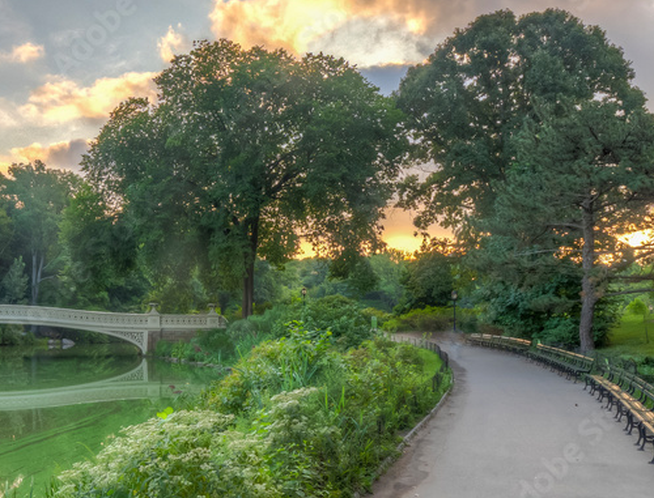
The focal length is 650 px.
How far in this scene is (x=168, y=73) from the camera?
2882cm

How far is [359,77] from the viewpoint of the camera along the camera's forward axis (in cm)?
2989

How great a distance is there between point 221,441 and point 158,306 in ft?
109

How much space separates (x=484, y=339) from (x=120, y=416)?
21.8 m

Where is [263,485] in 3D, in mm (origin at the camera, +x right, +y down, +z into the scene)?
(-388, 1461, 3898)

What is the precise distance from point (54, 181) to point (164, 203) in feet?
100

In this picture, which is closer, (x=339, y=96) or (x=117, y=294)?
(x=339, y=96)

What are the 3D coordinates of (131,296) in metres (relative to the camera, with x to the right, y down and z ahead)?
(-14.72, 3.47, 47.42)

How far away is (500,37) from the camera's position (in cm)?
3225

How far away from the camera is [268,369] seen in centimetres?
905

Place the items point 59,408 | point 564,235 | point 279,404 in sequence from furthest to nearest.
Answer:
point 564,235
point 59,408
point 279,404

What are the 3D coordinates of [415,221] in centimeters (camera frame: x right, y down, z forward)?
(453, -135, 3723)

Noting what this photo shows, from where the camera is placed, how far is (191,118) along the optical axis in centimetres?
2843

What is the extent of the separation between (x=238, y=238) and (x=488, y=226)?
9.74 metres

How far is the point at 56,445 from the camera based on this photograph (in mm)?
10896

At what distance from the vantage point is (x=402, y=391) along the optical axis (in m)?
11.6

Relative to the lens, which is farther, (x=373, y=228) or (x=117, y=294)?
(x=117, y=294)

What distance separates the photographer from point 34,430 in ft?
40.9

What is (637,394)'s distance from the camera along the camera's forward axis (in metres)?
13.3

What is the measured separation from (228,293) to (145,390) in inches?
759

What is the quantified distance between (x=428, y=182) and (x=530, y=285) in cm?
1064

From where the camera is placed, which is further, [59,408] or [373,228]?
[373,228]

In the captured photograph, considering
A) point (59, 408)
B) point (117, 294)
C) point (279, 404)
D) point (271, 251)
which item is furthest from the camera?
point (117, 294)
